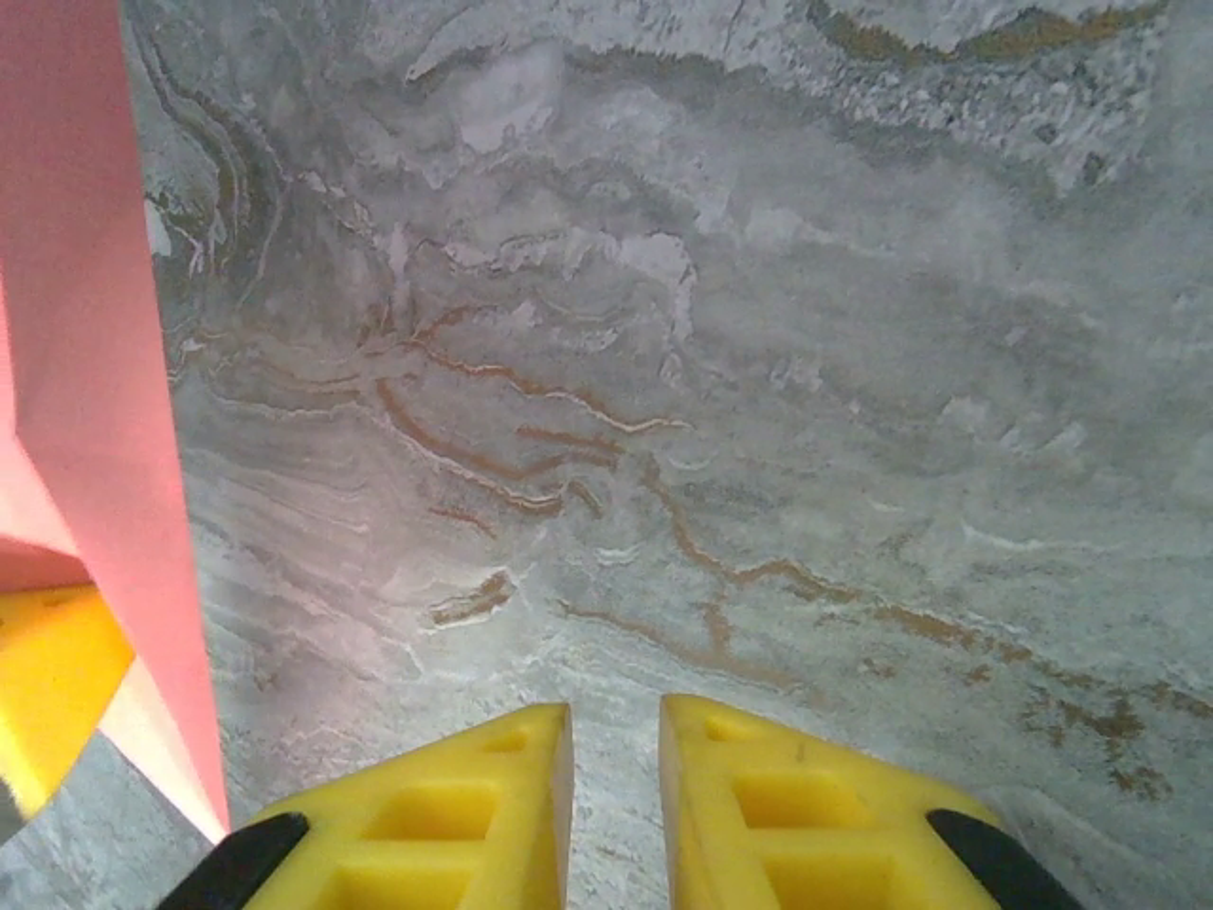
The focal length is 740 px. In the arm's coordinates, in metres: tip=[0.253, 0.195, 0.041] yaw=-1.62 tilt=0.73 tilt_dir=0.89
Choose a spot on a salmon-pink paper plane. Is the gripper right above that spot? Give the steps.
Salmon-pink paper plane: at (95, 522)
Going straight down, the gripper lands at: (718, 675)
Error right in the image ≈ -0.090 m
Error up in the image ≈ 0.025 m
Image right, in the arm's axes = (cos(yaw), sin(yaw)) = (cos(-1.62), sin(-1.62)) = (-0.049, -0.999)
Image up, in the arm's axes = (-sin(yaw), cos(yaw)) = (0.999, -0.049)
Move = error right × image right + error up × image up = -0.090 × (-0.049, -0.999) + 0.025 × (0.999, -0.049) = (0.029, 0.089) m
Goal = tip + move = (0.253, 0.195) + (0.029, 0.089) = (0.282, 0.284) m
Length of the move = √(0.029² + 0.089²) = 0.094 m
Lined up (within 0.02 m)? 0.094 ≥ 0.02, so no
